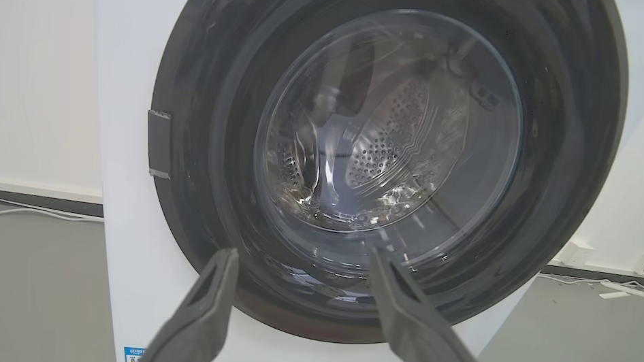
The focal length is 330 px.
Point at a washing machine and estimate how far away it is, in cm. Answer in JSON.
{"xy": [350, 114], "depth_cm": 36.2}
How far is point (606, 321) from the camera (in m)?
0.948
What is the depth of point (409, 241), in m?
0.435
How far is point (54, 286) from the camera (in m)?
0.703
